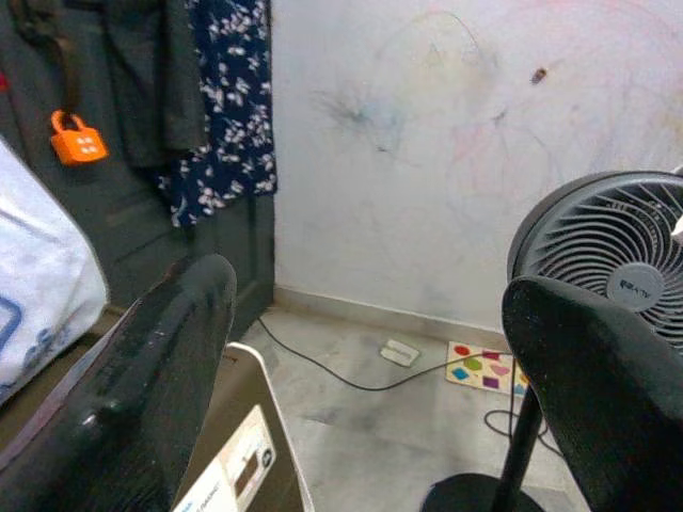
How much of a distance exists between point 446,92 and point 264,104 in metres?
0.495

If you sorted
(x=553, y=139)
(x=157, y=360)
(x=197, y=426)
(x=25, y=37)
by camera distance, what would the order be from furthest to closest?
(x=553, y=139)
(x=25, y=37)
(x=197, y=426)
(x=157, y=360)

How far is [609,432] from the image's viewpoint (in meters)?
0.066

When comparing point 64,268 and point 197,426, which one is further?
point 64,268

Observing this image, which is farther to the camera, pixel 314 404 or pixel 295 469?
pixel 314 404

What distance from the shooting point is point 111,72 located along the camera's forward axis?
716 millimetres

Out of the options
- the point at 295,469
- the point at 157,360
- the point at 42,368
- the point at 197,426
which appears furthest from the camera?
the point at 295,469

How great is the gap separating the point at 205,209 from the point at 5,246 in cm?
67.4

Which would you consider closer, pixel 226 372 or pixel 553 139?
pixel 226 372

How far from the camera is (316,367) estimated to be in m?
1.276

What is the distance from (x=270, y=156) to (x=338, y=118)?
27.2 centimetres

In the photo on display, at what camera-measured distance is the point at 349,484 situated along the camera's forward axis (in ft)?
3.128

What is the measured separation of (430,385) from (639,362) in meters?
1.254

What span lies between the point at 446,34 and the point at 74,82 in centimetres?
88.3

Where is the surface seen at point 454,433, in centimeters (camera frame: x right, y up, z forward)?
(28.5, -45.5, 109.8)

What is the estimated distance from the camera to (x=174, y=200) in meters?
0.875

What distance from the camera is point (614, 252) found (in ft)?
1.698

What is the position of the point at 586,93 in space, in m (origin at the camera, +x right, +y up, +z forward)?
(0.623, 0.419, 1.086)

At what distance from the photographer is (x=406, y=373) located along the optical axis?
1282 mm

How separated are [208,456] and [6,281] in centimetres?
16.6

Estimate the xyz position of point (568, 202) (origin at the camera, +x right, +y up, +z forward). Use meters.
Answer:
(0.271, 0.066, 0.513)

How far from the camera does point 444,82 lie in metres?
1.157

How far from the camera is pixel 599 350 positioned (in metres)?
0.068
